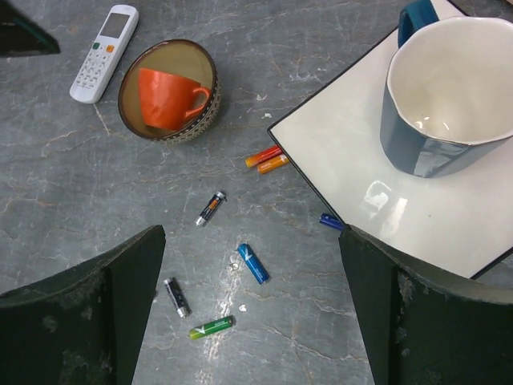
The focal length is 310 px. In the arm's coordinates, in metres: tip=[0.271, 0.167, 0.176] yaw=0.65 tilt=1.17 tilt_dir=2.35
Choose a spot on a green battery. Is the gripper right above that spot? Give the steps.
Green battery: at (214, 326)
Where the gripper would land: (301, 254)
Error right in the picture ≈ -0.085 m
Error up in the picture ≈ -0.067 m
Picture right, in the arm's axes = (cos(yaw), sin(yaw)) = (cos(0.65), sin(0.65)) = (0.796, 0.605)
Picture up, in the arm's axes = (-sin(yaw), cos(yaw)) = (-0.605, 0.796)
Move = error right × picture right + error up × picture up = -0.085 × (0.796, 0.605) + (-0.067) × (-0.605, 0.796) = (-0.027, -0.105) m
New position = tip + move = (0.271, 0.167) + (-0.027, -0.105) = (0.244, 0.062) m
Length of the move = √((-0.027)² + (-0.105)²) = 0.108 m
Lined up (within 0.02 m)? 0.108 ≥ 0.02, so no
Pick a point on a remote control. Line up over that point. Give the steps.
Remote control: at (97, 70)
Where the gripper would land: (301, 254)
Error right in the picture ≈ -0.247 m
Error up in the picture ≈ 0.240 m
Picture right, in the arm's axes = (cos(yaw), sin(yaw)) = (cos(0.65), sin(0.65)) = (0.796, 0.605)
Picture up, in the arm's axes = (-sin(yaw), cos(yaw)) = (-0.605, 0.796)
Move = error right × picture right + error up × picture up = -0.247 × (0.796, 0.605) + 0.240 × (-0.605, 0.796) = (-0.342, 0.042) m
New position = tip + move = (0.271, 0.167) + (-0.342, 0.042) = (-0.071, 0.209) m
Length of the move = √((-0.342)² + 0.042²) = 0.345 m
Lined up before moving (within 0.02 m)? 0.345 ≥ 0.02, so no
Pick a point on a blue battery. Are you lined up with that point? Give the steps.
Blue battery: at (244, 250)
Where the gripper would land: (301, 254)
Error right in the picture ≈ -0.054 m
Error up in the picture ≈ 0.005 m
Picture right, in the arm's axes = (cos(yaw), sin(yaw)) = (cos(0.65), sin(0.65)) = (0.796, 0.605)
Picture up, in the arm's axes = (-sin(yaw), cos(yaw)) = (-0.605, 0.796)
Move = error right × picture right + error up × picture up = -0.054 × (0.796, 0.605) + 0.005 × (-0.605, 0.796) = (-0.046, -0.029) m
New position = tip + move = (0.271, 0.167) + (-0.046, -0.029) = (0.225, 0.138) m
Length of the move = √((-0.046)² + (-0.029)²) = 0.054 m
Lined up (within 0.02 m)? 0.054 ≥ 0.02, so no
